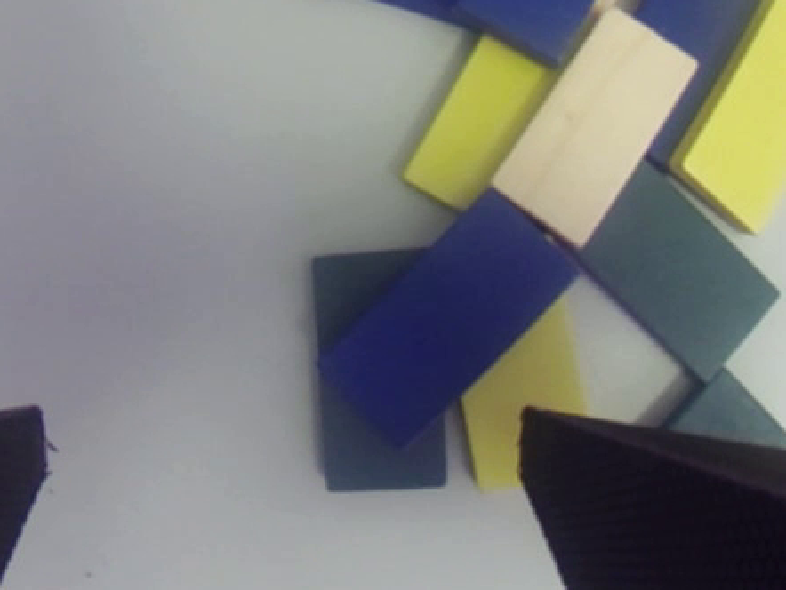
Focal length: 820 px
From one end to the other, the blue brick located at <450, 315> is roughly 43 millimeters.
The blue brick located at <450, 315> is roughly 21 millimeters across.
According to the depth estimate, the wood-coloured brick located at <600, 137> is 129 millimeters from the camera.
